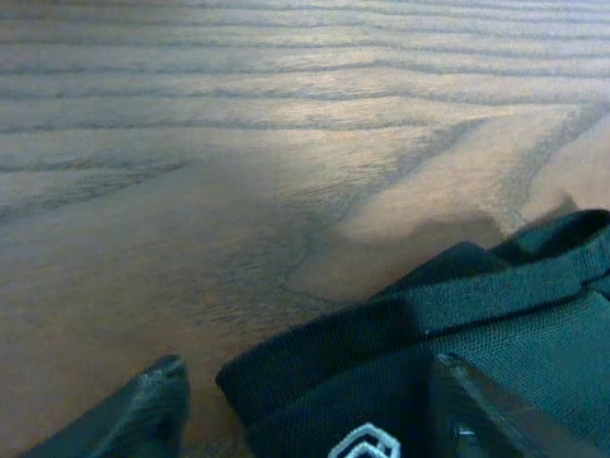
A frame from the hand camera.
Q1. what's the real distance pixel (67, 230) to pixel (375, 435)
[a] 1.7 cm [b] 5.1 cm [c] 8.8 cm [d] 2.9 cm
A1. c

Q2. Less than 23 cm between the lens and pixel (67, 230)?
[a] No [b] Yes
A2. b

Q3. Determine the distance from pixel (605, 107) to pixel (491, 210).
[a] 5.9 cm [b] 23.3 cm [c] 9.3 cm [d] 14.7 cm
A3. c

